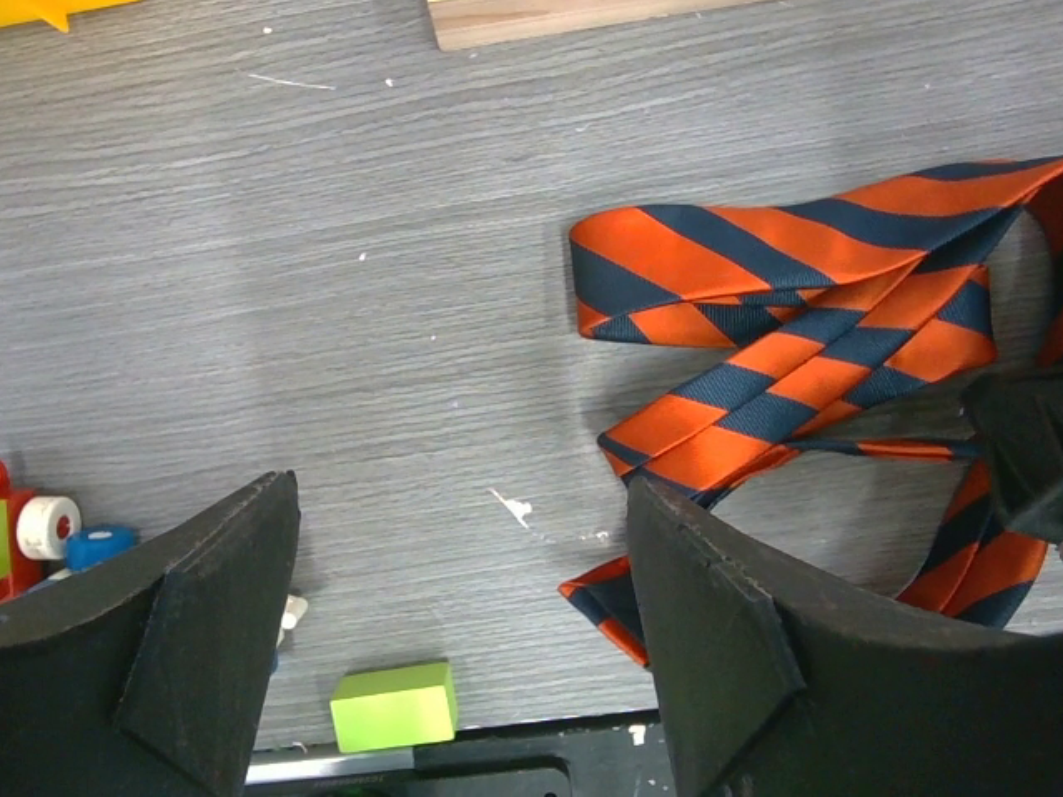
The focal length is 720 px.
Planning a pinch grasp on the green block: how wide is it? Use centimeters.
3.3
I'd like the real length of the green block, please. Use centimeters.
5.4
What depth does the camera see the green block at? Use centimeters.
30.3
